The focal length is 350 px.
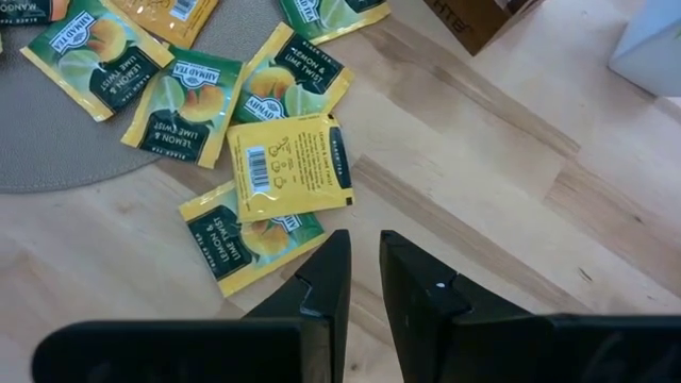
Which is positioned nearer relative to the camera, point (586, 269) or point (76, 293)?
point (76, 293)

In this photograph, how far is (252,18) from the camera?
24.5 centimetres

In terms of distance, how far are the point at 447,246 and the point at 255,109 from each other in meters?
0.160

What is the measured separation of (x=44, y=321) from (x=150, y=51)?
182 mm

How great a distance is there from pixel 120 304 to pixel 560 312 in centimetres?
28.9

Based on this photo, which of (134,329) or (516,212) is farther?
(516,212)

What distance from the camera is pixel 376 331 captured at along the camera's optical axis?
8.84 inches

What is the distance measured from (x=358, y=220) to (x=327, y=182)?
0.033 meters

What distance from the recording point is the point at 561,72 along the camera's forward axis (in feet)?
0.854

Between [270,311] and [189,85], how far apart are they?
0.210 metres

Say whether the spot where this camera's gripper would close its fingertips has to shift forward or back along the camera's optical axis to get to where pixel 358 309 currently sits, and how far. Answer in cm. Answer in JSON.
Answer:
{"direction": "forward", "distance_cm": 11.6}

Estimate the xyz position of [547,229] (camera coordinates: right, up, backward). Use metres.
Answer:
(0.147, -0.027, -0.243)

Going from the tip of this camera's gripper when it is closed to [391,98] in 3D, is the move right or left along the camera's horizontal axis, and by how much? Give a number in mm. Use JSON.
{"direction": "right", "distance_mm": 27}

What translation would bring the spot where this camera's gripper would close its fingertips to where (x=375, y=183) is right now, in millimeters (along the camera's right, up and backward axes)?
(14, 24, -128)

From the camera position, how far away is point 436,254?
0.769 feet

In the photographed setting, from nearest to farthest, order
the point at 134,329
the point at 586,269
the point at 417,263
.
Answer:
the point at 134,329 < the point at 417,263 < the point at 586,269

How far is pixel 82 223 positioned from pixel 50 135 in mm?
62

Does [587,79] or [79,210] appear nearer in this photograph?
[79,210]

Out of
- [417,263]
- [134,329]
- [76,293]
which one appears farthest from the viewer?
[76,293]

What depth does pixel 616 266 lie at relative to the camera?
24.3 cm

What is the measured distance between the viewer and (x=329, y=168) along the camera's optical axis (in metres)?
0.227

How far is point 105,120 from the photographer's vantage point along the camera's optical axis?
0.226 metres

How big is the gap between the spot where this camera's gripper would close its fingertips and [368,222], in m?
0.124

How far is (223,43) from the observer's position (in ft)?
0.790

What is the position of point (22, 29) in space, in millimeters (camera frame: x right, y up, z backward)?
(-211, 109, -230)

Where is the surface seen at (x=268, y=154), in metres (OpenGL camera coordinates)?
(-0.045, 0.024, -0.224)

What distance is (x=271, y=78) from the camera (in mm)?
238
